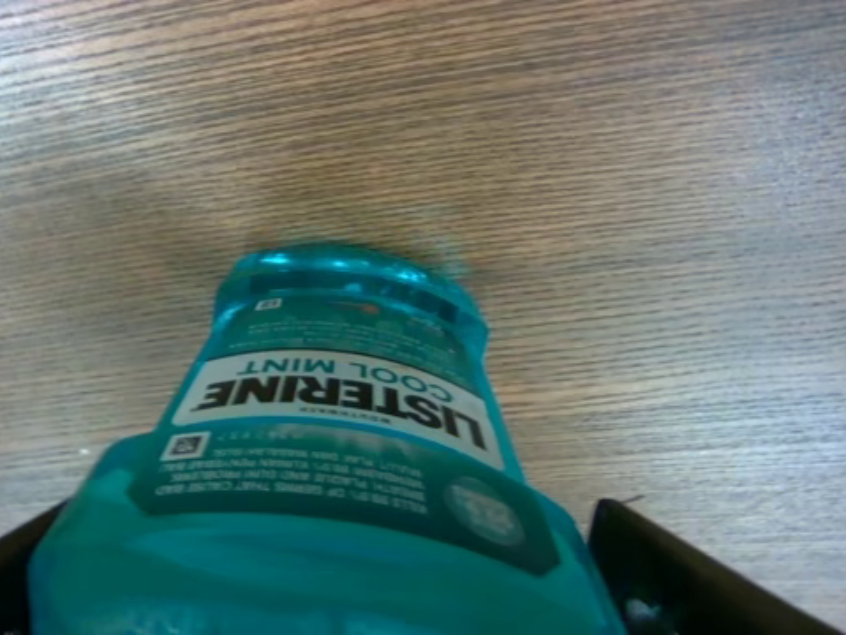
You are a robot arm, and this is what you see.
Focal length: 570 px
How much do the fingers need to go left or right to get in line with the mouthwash bottle at 319,508?
-> Left by 0.1 inches
